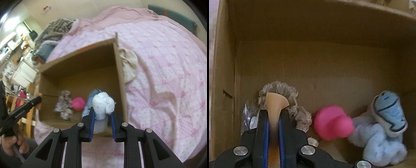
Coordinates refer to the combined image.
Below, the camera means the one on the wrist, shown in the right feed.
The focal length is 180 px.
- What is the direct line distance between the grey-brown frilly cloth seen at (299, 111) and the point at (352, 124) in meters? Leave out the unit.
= 0.069
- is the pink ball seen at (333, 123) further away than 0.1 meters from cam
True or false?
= true
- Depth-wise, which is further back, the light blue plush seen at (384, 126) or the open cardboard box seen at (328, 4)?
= light blue plush
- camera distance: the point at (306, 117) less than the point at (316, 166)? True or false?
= false
